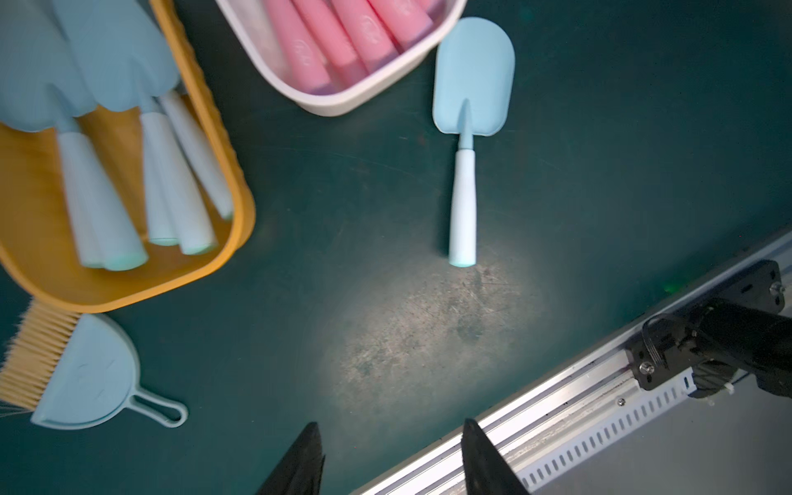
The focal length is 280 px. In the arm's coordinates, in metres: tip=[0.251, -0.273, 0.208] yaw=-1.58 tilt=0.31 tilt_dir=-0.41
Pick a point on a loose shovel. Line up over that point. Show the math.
Loose shovel: at (467, 128)
Spot straight below the gripper: (368, 276)
Offset right in the picture: about 0.095 m
Offset up in the picture: about 0.135 m
Picture right, in the arm's axes = (cos(yaw), sin(yaw)) = (cos(-1.58), sin(-1.58)) = (-0.009, -1.000)
Picture up, in the arm's axes = (-sin(yaw), cos(yaw)) = (1.000, -0.009)
Move = offset right * picture right + offset up * picture up = 0.095 * (-0.009, -1.000) + 0.135 * (1.000, -0.009) = (0.134, -0.096) m
Goal = tip + move = (0.251, -0.273) + (0.134, -0.096) = (0.385, -0.369) m
Distance to move = sqrt(0.134^2 + (-0.096)^2) = 0.165 m
Lined up to begin with (within 0.02 m)? 0.165 >= 0.02, so no
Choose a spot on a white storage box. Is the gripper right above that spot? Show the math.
White storage box: at (342, 100)
Spot straight below the gripper: (368, 276)
Offset right in the picture: about -0.019 m
Offset up in the picture: about 0.137 m
Picture right, in the arm's axes = (cos(yaw), sin(yaw)) = (cos(-1.58), sin(-1.58)) = (-0.009, -1.000)
Picture up, in the arm's axes = (-sin(yaw), cos(yaw)) = (1.000, -0.009)
Move = offset right * picture right + offset up * picture up = -0.019 * (-0.009, -1.000) + 0.137 * (1.000, -0.009) = (0.137, 0.018) m
Goal = tip + move = (0.251, -0.273) + (0.137, 0.018) = (0.388, -0.255) m
Distance to move = sqrt(0.137^2 + 0.018^2) = 0.138 m
Lined up (within 0.02 m)? 0.138 >= 0.02, so no
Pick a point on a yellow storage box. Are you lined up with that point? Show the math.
Yellow storage box: at (231, 171)
Spot straight below the gripper: (368, 276)
Offset right in the picture: about -0.100 m
Offset up in the picture: about 0.091 m
Picture right, in the arm's axes = (cos(yaw), sin(yaw)) = (cos(-1.58), sin(-1.58)) = (-0.009, -1.000)
Picture up, in the arm's axes = (-sin(yaw), cos(yaw)) = (1.000, -0.009)
Move = offset right * picture right + offset up * picture up = -0.100 * (-0.009, -1.000) + 0.091 * (1.000, -0.009) = (0.092, 0.099) m
Goal = tip + move = (0.251, -0.273) + (0.092, 0.099) = (0.343, -0.174) m
Distance to move = sqrt(0.092^2 + 0.099^2) = 0.135 m
Lined up (within 0.02 m)? 0.135 >= 0.02, so no
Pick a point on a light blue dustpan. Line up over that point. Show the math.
Light blue dustpan: at (94, 376)
Spot straight below the gripper: (368, 276)
Offset right in the picture: about -0.268 m
Offset up in the picture: about -0.082 m
Picture right, in the arm's axes = (cos(yaw), sin(yaw)) = (cos(-1.58), sin(-1.58)) = (-0.009, -1.000)
Picture up, in the arm's axes = (-sin(yaw), cos(yaw)) = (1.000, -0.009)
Move = offset right * picture right + offset up * picture up = -0.268 * (-0.009, -1.000) + (-0.082) * (1.000, -0.009) = (-0.080, 0.269) m
Goal = tip + move = (0.251, -0.273) + (-0.080, 0.269) = (0.171, -0.004) m
Distance to move = sqrt((-0.080)^2 + 0.269^2) = 0.281 m
Lined up to begin with (within 0.02 m)? 0.281 >= 0.02, so no
